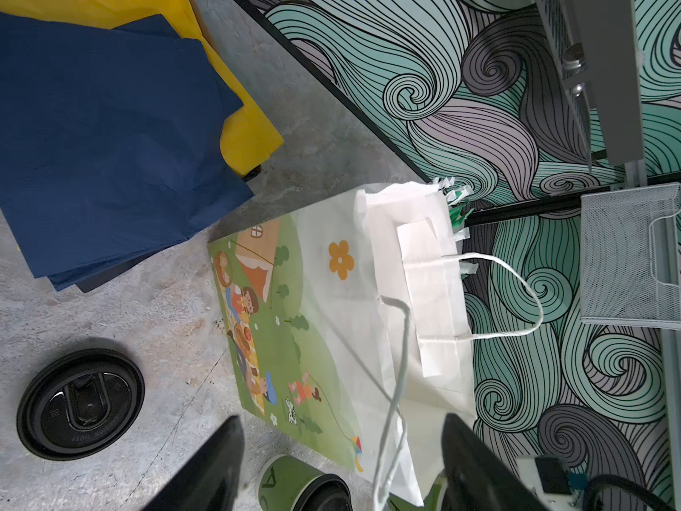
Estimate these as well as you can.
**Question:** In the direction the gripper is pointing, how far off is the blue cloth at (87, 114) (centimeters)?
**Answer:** Roughly 21.9 centimeters ahead of the tips.

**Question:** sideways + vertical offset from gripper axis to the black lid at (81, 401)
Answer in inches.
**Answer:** To center the black lid at (81, 401) on the tool axis, the gripper moves 9.3 inches left and 5.3 inches down.

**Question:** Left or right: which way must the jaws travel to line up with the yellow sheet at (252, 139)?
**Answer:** Confirmed: left.

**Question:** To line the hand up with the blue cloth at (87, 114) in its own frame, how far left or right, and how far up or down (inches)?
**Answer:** In the tool frame, pointing the fingers straight at the blue cloth at (87, 114) calls for a shift of 8.7 inches left and 3.3 inches up.

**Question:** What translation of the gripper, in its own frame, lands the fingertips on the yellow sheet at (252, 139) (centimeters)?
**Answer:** It's 10.7 centimeters left, 5.7 centimeters up and 31.6 centimeters forward.

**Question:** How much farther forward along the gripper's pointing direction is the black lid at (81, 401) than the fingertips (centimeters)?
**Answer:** I'd say 12.1 centimeters.

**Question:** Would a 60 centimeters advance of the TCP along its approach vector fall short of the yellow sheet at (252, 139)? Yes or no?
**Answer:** No.

